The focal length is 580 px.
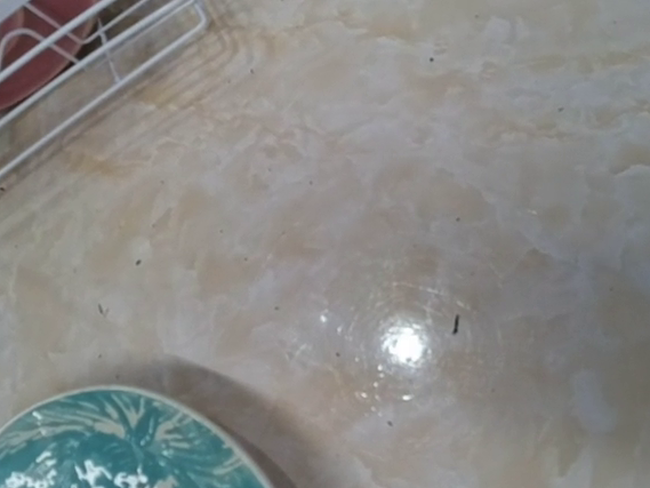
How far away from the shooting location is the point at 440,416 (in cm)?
22.7

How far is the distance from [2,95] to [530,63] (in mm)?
305

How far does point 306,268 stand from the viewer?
0.882ft

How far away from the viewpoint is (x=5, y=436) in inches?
10.13

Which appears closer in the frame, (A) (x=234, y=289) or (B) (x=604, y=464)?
(B) (x=604, y=464)

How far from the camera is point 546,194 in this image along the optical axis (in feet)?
0.808

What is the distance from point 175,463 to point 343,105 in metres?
0.190

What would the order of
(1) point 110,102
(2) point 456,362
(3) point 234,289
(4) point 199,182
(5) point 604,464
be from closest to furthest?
(5) point 604,464, (2) point 456,362, (3) point 234,289, (4) point 199,182, (1) point 110,102

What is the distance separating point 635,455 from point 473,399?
0.221ft

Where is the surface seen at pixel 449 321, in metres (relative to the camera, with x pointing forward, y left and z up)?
(0.240, -0.052, -0.032)

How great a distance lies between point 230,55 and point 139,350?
0.176 metres

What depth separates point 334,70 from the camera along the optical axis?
0.305m

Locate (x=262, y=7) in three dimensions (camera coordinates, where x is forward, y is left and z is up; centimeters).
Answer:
(33.9, 3.8, 14.4)

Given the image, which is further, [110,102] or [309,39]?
[110,102]

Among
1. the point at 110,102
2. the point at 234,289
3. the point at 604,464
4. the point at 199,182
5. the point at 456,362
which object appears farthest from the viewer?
the point at 110,102

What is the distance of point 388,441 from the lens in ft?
0.755

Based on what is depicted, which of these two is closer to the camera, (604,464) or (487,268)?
(604,464)

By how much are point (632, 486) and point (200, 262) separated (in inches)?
8.55

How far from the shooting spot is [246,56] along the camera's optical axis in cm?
32.8

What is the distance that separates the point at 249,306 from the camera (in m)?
0.270

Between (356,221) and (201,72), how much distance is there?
5.60 inches

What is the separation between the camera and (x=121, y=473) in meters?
0.245

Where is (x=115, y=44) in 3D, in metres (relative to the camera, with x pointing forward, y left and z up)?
(0.335, 0.128, 0.123)
